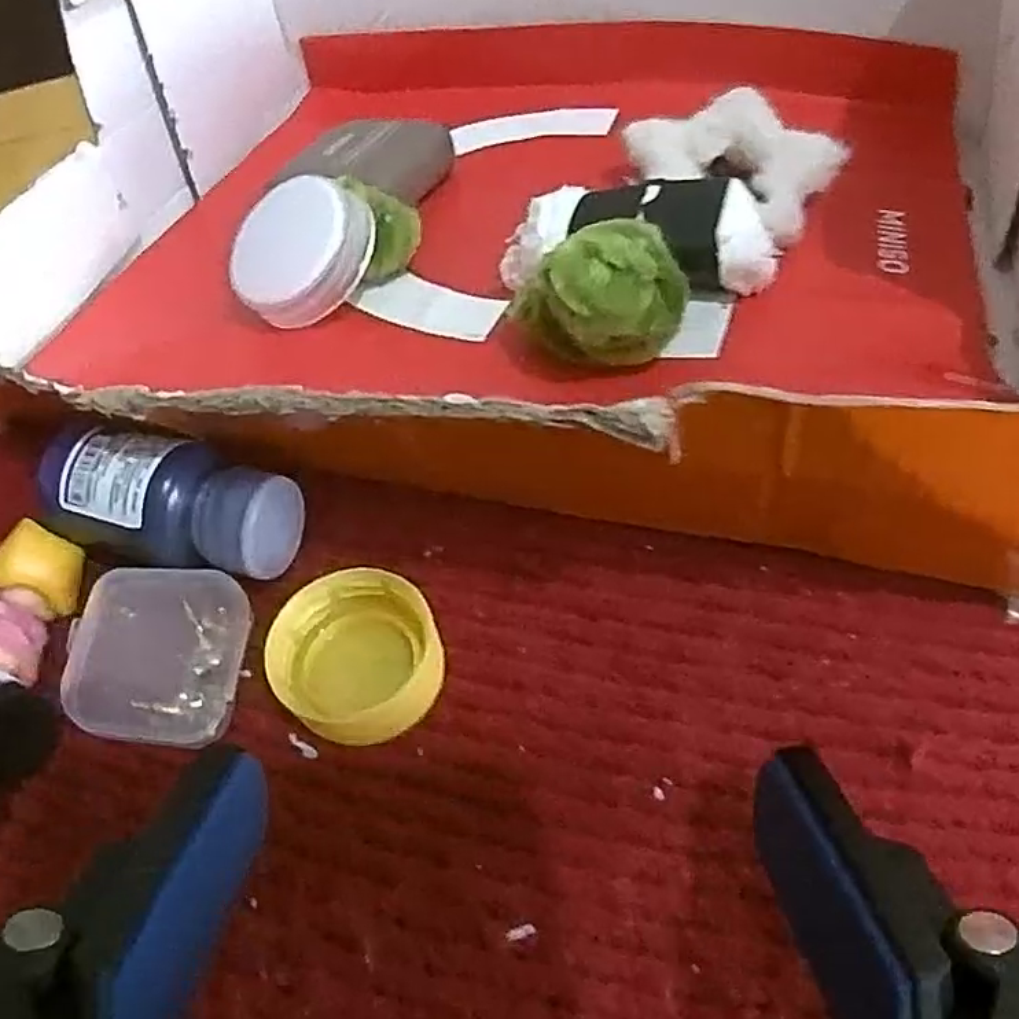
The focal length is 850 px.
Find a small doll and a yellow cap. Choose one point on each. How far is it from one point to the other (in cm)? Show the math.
Small doll: pixel (25, 611), depth ~ 15.3 cm
Yellow cap: pixel (355, 659), depth ~ 14.7 cm
Gap in the image plane ~ 7.2 cm
Depth gap = 15.3 - 14.7 = 0.6 cm
Straight-line distance = sqrt(gap in the image plane**2 + depth gap**2) = sqrt(7.2**2 + 0.6**2) = 7.2 cm
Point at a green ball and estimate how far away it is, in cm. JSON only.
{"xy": [609, 291], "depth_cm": 16.3}
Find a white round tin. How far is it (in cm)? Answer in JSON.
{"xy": [300, 250], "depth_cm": 19.6}
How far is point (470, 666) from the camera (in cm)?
14.9
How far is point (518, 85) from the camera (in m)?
0.292
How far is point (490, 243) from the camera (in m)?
0.227
